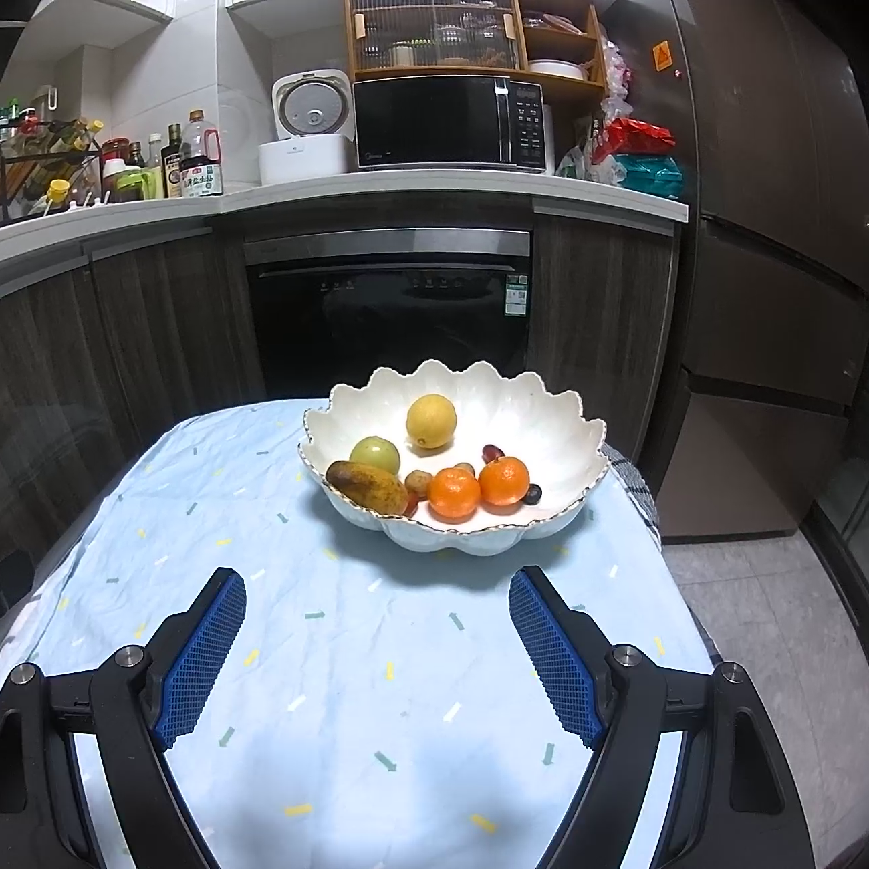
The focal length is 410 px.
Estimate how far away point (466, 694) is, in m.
0.221
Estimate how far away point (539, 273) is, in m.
0.704
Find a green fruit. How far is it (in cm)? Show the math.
Pixel: (372, 450)
Opposite edges: (355, 445), (400, 460)
Apparent size = sqrt((400 - 355)**2 + (460 - 445)**2) = 47 px
Real size ~ 4.2 cm
Distance = focal length * real size / apparent size = 410 * 4.2 / 47 = 36.6 cm
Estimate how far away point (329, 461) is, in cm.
38.1
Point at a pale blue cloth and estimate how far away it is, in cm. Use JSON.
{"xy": [317, 713], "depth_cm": 21.6}
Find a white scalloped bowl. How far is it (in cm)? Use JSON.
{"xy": [539, 426], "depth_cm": 42.2}
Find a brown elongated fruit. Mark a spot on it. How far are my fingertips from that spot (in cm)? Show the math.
Where the fingertips would meet: pixel (380, 572), depth ~ 12.9 cm
Brown elongated fruit: pixel (369, 486), depth ~ 30.2 cm
Forward = object depth - fingertip depth = 30.2 - 12.9 = 17.3 cm
Right of the fingertips ~ -0.7 cm
Down from the fingertips ~ -1.6 cm
Total distance = sqrt(forward**2 + right**2 + down**2) = sqrt(17.3**2 + (-0.7)**2 + (-1.6)**2) = 17.4 cm
